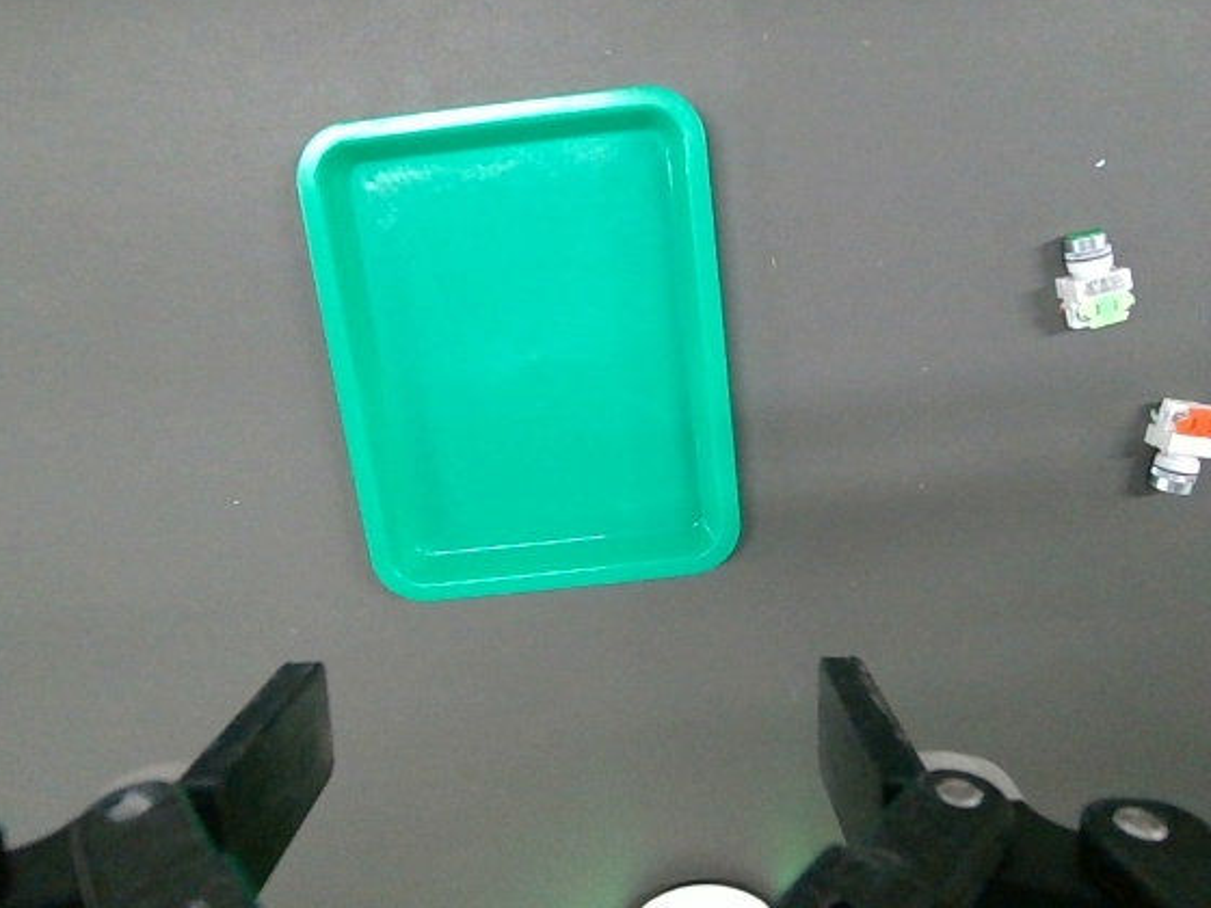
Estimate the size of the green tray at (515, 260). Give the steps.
True size: about 33.2 cm
Edges: (494, 104), (554, 587)
Apparent size = sqrt((554 - 494)^2 + (587 - 104)^2) = 487 px
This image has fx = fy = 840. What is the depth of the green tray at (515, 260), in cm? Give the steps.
Depth = focal length * true size / apparent size = 840 * 33.2 / 487 = 57.3 cm
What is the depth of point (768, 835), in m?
0.683
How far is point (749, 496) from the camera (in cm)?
61.4
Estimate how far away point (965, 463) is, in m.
0.609
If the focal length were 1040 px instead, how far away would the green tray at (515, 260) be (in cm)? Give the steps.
Depth = focal length * true size / apparent size = 1040 * 33.2 / 487 = 70.9 cm
